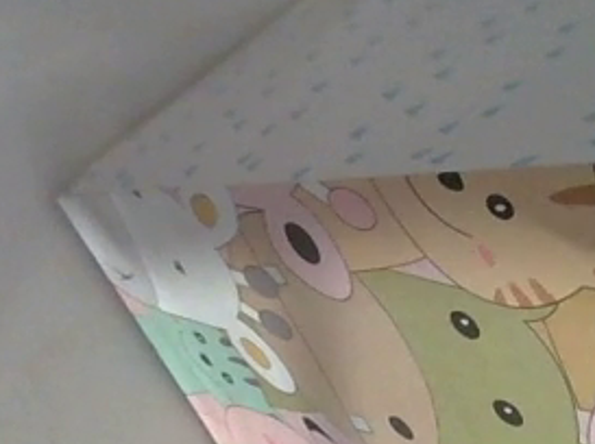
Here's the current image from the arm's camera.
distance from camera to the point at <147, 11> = 24 cm
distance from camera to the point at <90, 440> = 22 cm
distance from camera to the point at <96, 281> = 23 cm
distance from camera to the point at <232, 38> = 26 cm
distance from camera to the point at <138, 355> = 23 cm
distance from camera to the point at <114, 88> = 23 cm
